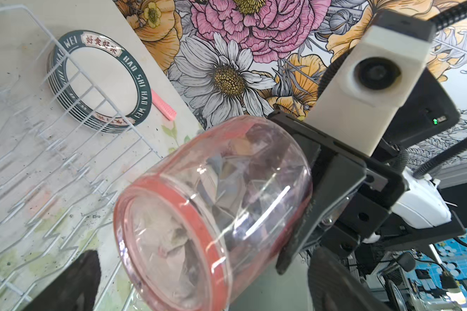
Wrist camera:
To keep away from the dish rack at (0, 181), should the gripper head left or head right?
right
When the pink tumbler is moved over to the dish rack at (0, 181), does it end up farther from the camera or closer to it?
farther
With the pink tumbler as the reference, is the dish rack at (0, 181) to its left or right in the image?
left
